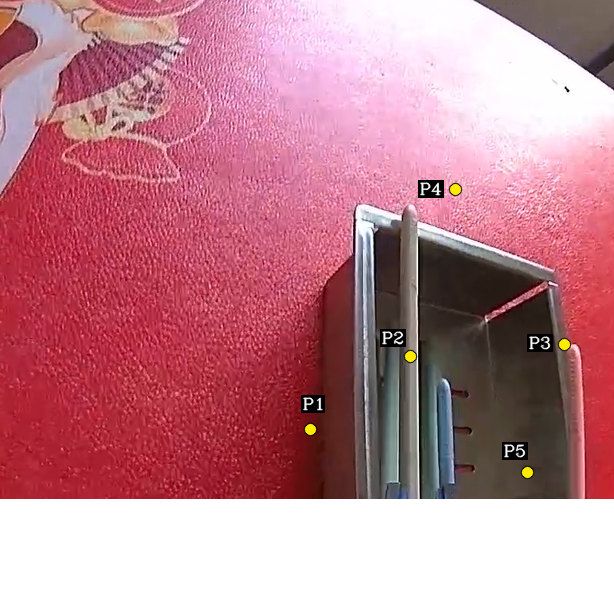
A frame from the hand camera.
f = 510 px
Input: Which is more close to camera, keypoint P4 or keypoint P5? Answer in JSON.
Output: {"answer": "keypoint P5"}
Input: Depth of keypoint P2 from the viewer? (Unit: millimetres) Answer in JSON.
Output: {"answer_mm": 141}
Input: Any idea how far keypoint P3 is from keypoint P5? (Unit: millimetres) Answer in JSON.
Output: {"answer_mm": 54}
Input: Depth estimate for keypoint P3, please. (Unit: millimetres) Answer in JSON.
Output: {"answer_mm": 181}
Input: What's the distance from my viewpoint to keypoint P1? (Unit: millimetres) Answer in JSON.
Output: {"answer_mm": 169}
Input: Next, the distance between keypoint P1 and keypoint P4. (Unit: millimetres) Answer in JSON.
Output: {"answer_mm": 153}
